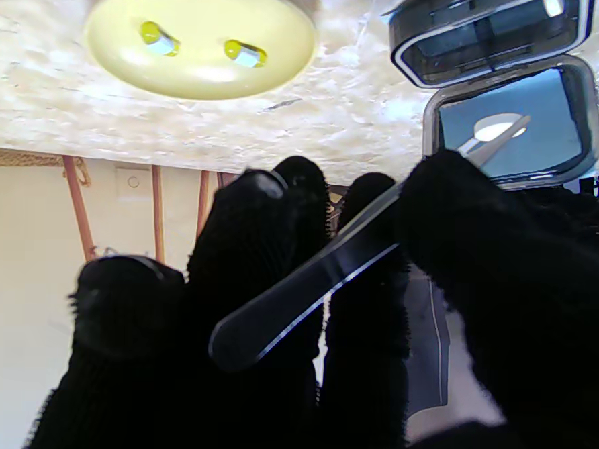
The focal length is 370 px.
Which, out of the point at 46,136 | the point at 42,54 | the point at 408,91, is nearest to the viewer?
the point at 42,54

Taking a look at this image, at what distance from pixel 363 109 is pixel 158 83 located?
17.7 centimetres

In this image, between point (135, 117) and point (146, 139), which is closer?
point (135, 117)

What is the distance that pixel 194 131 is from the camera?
1.088ft

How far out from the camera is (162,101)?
0.26 meters

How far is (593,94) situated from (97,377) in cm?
22.5

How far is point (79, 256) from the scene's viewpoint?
1.304 ft

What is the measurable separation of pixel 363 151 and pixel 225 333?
16.23 inches

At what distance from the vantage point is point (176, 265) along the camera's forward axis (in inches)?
18.56

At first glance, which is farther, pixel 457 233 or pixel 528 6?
pixel 528 6

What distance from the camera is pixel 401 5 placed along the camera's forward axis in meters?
0.17

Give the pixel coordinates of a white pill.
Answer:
[493,127]

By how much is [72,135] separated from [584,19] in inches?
14.15

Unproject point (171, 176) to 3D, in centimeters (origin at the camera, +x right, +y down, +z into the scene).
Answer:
(-17.2, -6.4, 47.7)

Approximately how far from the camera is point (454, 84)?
0.20 metres

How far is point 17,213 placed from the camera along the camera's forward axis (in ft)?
1.18

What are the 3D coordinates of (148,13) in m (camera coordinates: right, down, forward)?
(-0.064, -0.090, 0.150)

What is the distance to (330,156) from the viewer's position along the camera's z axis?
478 mm
